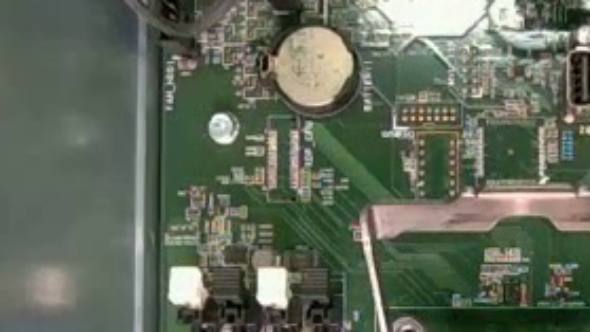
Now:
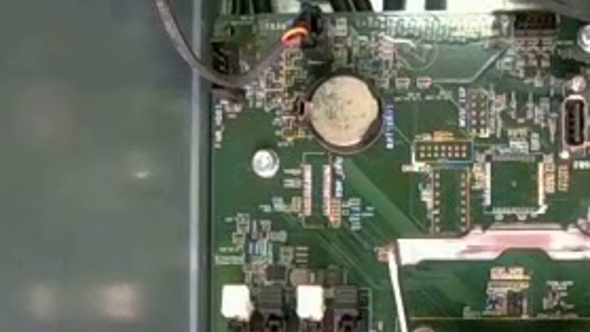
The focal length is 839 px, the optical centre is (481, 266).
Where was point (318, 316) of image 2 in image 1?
[282, 303]
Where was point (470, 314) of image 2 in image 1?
[460, 302]
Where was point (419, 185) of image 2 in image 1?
[402, 153]
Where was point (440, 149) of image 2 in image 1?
[426, 111]
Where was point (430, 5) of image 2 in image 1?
out of view
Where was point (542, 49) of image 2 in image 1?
out of view
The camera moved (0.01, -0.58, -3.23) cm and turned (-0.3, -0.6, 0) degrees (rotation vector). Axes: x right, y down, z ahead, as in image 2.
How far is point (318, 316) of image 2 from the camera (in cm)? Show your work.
Same point in image 1: (282, 303)
Lens distortion: small
Without the rotation = (282, 303) rotated by (0.3, 0.6, 0) degrees = (291, 299)
Shift in x = 291 - 318 = -27 px
Pixels from centre = 291 - 481 = -190 px
Depth = (focal length * move right - pixels from centre * move ahead) / shift = (839 * 0.01 - (-190) * (-3.23)) / (-27) = (8.39 - 613.7) / (-27) = -605.31 / (-27) = 22.4 cm
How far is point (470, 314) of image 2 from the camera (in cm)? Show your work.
Same point in image 1: (460, 302)
Lens distortion: small
Without the rotation = (460, 302) rotated by (0.3, 0.6, 0) degrees = (469, 298)
Shift in y = 298 - 314 = -16 px
Pixels from centre = 298 - 266 = 32 px
Depth = (focal length * move down - pixels from centre * move ahead) / shift = (839 * (-0.58) - 32 * (-3.23)) / (-16) = (-486.62 - (-103.36)) / (-16) = -383.26 / (-16) = 24.0 cm
